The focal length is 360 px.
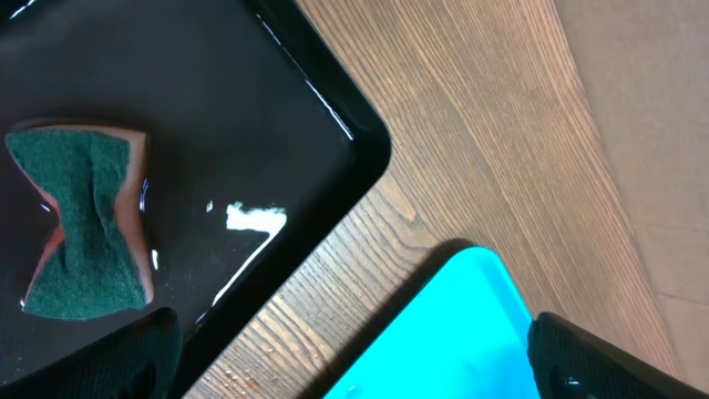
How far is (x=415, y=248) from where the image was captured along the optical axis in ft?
0.99

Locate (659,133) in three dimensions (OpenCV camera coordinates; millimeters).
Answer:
(320, -71, 374)

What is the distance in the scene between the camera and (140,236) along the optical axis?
188 millimetres

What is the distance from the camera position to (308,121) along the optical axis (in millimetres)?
240

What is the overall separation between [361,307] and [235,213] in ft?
0.41

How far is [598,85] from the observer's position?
15.13 inches

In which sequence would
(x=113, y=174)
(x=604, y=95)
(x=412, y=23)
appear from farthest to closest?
(x=604, y=95) > (x=412, y=23) > (x=113, y=174)

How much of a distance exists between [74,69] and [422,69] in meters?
0.23

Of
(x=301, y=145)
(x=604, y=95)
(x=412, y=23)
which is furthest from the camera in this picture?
(x=604, y=95)

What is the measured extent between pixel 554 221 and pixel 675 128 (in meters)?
0.15

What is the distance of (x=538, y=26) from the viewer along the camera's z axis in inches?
13.65

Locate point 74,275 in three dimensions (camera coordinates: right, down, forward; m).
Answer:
(-0.130, 0.034, 0.164)

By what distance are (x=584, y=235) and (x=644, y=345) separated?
0.856 ft

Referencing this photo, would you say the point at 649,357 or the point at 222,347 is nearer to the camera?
the point at 222,347

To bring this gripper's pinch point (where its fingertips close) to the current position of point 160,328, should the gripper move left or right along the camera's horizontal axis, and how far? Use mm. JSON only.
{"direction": "left", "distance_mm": 45}

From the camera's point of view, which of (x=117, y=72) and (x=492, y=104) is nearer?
(x=117, y=72)

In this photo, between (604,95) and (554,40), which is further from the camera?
(604,95)

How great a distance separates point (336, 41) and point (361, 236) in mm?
141

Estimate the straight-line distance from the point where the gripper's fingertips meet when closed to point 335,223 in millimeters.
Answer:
128

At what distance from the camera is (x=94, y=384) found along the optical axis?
6.4 cm

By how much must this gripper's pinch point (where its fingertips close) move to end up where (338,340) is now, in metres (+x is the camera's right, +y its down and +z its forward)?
(-0.012, 0.074, 0.181)

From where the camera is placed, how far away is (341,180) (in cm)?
25.1

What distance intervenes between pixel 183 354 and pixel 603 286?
488 mm

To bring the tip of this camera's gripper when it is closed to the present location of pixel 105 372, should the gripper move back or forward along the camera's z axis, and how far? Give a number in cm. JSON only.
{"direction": "back", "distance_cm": 2.8}

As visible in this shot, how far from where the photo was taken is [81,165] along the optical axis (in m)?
0.16

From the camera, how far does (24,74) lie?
0.557 feet

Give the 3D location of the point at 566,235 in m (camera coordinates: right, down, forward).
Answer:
(0.240, 0.039, 0.406)
